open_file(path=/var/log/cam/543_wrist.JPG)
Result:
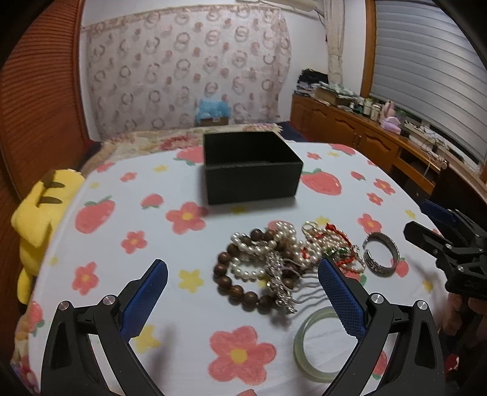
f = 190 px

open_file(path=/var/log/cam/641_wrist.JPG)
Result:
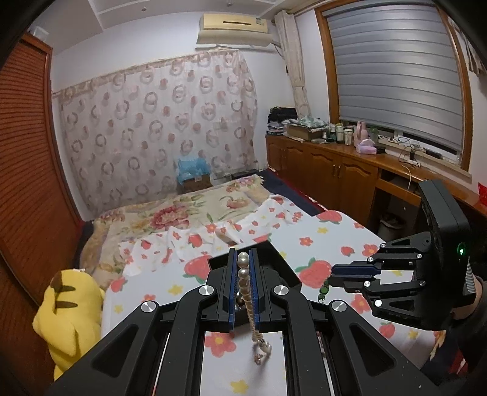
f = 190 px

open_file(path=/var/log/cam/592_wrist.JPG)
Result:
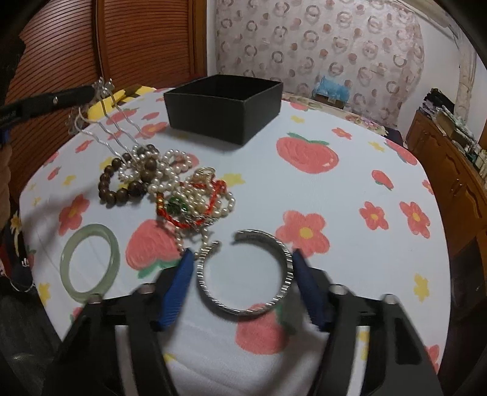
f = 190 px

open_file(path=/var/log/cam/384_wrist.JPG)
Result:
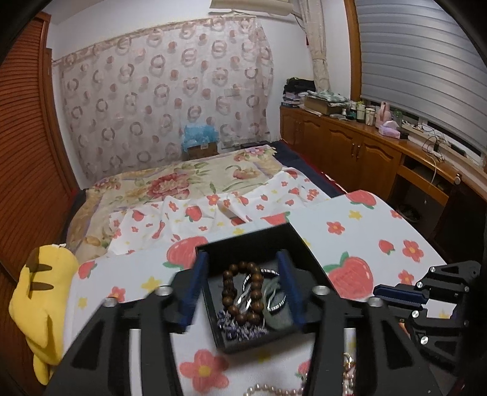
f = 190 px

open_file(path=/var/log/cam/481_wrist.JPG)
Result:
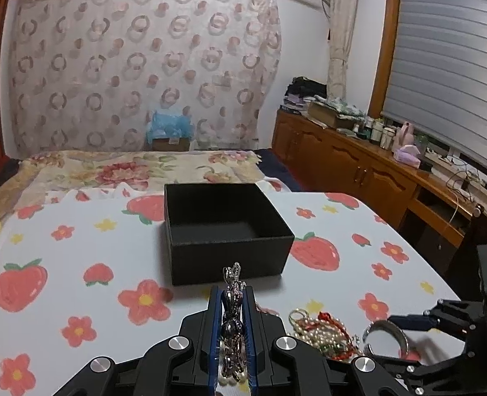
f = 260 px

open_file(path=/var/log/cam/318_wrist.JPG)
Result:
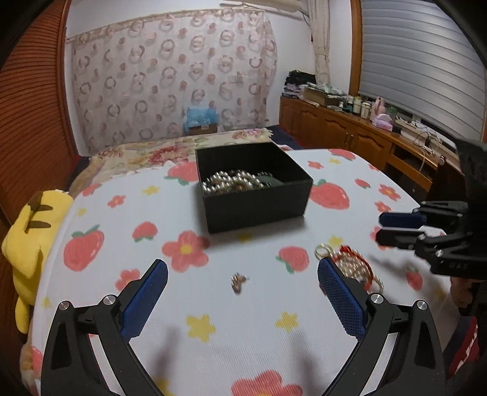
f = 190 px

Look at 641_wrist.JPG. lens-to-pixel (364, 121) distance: 140.5 centimetres
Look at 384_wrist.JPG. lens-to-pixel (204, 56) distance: 149.0 centimetres
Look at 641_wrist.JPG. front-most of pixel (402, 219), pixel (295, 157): Pixel (402, 219)
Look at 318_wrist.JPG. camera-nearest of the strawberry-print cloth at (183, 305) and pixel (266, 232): The strawberry-print cloth at (183, 305)
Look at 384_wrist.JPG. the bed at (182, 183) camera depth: 106.0 centimetres
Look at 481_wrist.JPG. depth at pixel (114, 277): 23.9 centimetres
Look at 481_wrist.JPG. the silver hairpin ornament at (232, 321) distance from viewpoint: 10.3 centimetres
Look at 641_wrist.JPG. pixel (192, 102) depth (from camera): 177.1 centimetres
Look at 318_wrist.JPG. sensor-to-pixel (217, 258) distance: 19.2 centimetres
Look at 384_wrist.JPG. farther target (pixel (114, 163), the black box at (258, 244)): Pixel (114, 163)
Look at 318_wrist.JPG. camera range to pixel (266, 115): 206.4 centimetres
